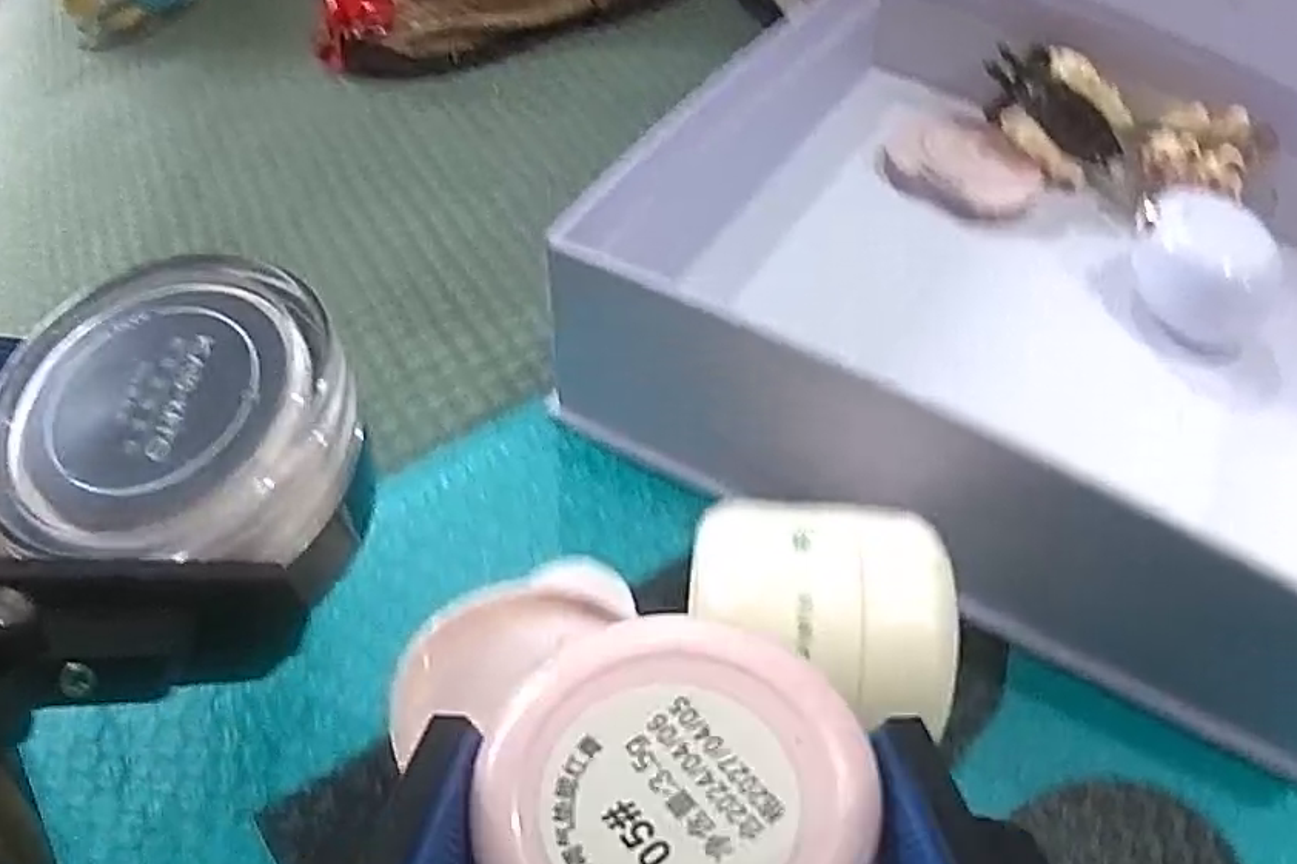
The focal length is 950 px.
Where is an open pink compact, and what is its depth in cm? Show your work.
Position in the image: (475, 658)
Edge pixels: (390, 734), (599, 564)
Apparent span = sqrt((599 - 390)^2 + (734 - 564)^2) = 269 px
Actual span ≈ 5.5 cm
Depth = focal length * actual span / apparent span = 950 * 5.5 / 269 = 19.4 cm
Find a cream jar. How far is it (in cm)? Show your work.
Position in the image: (827, 604)
Edge pixels: (689, 594), (960, 631)
Apparent span = sqrt((960 - 689)^2 + (631 - 594)^2) = 274 px
Actual span ≈ 4.8 cm
Depth = focal length * actual span / apparent span = 950 * 4.8 / 274 = 16.6 cm
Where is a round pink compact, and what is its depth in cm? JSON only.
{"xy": [675, 835], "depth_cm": 9.7}
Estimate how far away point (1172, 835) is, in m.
0.18
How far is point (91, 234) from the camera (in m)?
0.29
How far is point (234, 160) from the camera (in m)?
0.32
